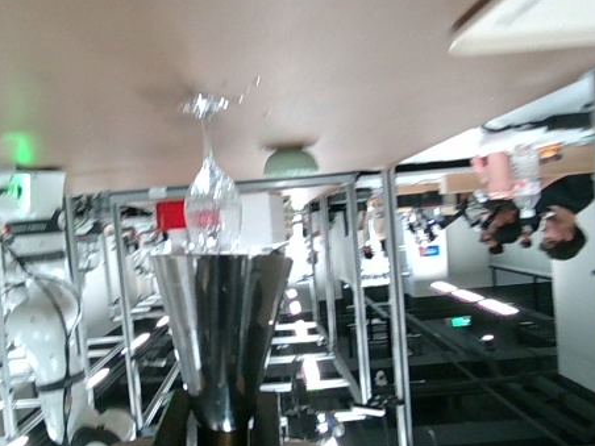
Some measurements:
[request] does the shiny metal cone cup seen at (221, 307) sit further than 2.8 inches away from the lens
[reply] yep
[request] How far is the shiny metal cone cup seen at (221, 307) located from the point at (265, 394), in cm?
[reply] Roughly 4.4 centimetres in a straight line.
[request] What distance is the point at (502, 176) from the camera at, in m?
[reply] About 1.760 metres.
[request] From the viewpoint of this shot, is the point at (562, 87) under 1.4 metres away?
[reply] yep
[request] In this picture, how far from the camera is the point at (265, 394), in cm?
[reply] Roughly 15.5 centimetres from the viewpoint.
